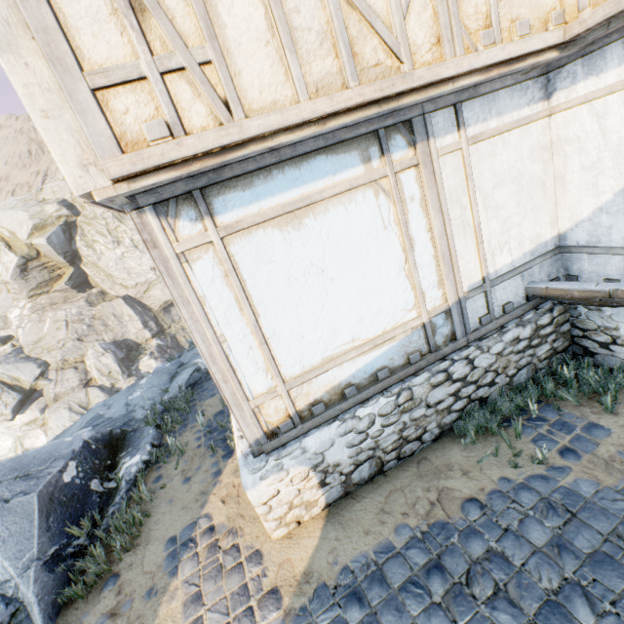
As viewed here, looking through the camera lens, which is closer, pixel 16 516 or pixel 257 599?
pixel 257 599

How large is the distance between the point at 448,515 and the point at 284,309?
2.80 meters

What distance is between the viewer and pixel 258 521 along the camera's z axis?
402 centimetres

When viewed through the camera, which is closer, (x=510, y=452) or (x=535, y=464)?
(x=535, y=464)

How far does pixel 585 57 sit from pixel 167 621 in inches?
297

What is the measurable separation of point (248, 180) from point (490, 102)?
9.86 feet

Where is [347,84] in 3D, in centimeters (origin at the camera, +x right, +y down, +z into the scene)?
(29, -182, 250)

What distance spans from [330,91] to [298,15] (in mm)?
523

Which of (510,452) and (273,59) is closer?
(273,59)

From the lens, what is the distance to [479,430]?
4.05m

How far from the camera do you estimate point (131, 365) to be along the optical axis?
27.5 m

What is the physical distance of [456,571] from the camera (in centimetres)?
285

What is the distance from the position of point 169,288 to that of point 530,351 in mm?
4781

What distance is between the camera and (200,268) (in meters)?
2.99

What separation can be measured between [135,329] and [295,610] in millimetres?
30733

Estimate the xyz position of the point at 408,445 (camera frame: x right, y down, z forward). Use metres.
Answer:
(1.25, 1.74, 4.07)

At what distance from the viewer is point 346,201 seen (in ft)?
10.9

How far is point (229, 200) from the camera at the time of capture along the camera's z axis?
2947 mm

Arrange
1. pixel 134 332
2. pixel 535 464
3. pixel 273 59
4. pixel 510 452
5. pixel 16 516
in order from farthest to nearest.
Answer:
pixel 134 332 → pixel 16 516 → pixel 510 452 → pixel 535 464 → pixel 273 59

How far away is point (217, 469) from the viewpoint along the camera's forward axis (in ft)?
16.9

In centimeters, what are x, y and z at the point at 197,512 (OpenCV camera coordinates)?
(-165, 288, 448)

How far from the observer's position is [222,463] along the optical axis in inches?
206

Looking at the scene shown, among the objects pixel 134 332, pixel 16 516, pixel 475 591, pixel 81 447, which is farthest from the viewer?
pixel 134 332
